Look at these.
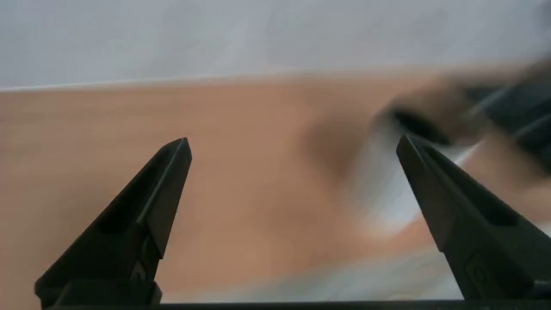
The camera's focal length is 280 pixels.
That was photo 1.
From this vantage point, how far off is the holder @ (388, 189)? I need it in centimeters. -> 43.6 centimeters.
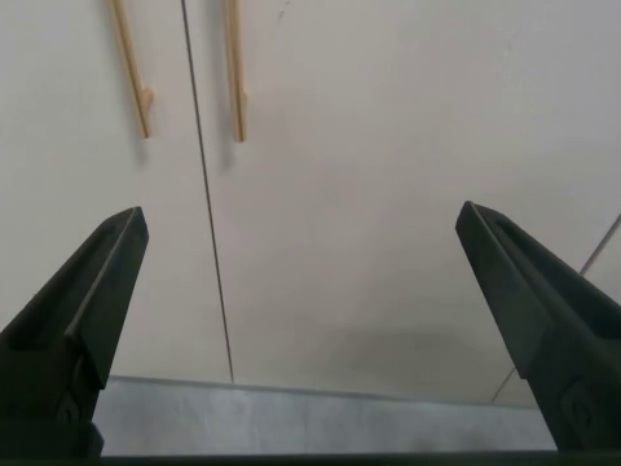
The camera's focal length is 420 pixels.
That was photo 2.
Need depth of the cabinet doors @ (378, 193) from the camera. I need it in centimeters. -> 41.2 centimeters.
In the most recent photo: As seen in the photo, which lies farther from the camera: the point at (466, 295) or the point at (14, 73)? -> The point at (466, 295).
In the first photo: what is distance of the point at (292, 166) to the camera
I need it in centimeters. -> 64.5 centimeters.
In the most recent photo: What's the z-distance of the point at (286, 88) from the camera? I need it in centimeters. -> 33.6 centimeters.
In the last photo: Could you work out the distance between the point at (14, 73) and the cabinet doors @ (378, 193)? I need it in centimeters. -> 33.1 centimeters.
